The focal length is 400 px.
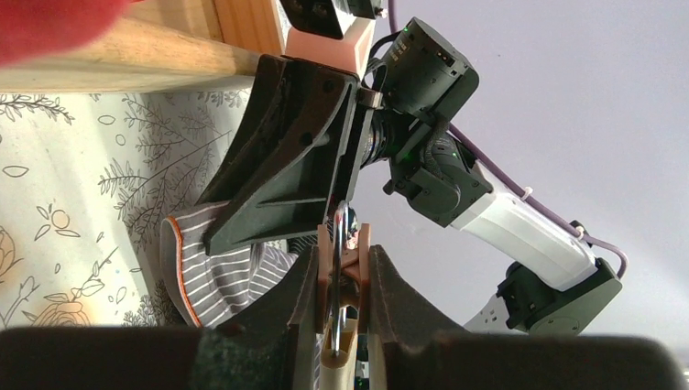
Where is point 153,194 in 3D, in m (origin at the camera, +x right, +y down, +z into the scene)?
(-0.103, 0.000, 0.213)

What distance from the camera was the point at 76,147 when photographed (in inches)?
6.51

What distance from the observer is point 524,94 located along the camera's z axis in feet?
2.717

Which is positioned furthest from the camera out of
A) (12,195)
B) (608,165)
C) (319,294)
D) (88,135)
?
(608,165)

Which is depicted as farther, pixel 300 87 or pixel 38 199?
pixel 300 87

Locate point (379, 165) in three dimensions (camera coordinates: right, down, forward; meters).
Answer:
(0.079, -0.066, 0.878)

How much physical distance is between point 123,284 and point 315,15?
176 millimetres

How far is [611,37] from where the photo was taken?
786 mm

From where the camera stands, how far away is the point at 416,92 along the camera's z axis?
0.966 feet

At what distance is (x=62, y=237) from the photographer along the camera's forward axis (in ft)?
0.497

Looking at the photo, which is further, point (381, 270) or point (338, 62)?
point (338, 62)

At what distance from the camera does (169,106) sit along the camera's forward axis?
0.796 feet

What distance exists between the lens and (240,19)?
1.056 feet

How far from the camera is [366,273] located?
0.372ft

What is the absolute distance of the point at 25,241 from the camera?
0.136 m

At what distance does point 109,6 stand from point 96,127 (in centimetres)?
7.5

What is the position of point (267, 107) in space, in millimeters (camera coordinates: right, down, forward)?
(-46, -52, 236)

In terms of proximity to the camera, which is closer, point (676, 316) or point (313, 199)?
point (313, 199)

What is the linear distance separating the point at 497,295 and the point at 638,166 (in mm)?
566

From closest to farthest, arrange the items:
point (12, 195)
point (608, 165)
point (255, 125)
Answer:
point (12, 195), point (255, 125), point (608, 165)

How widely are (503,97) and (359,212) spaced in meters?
0.399

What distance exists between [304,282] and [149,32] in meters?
0.106

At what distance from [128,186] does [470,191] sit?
265 millimetres
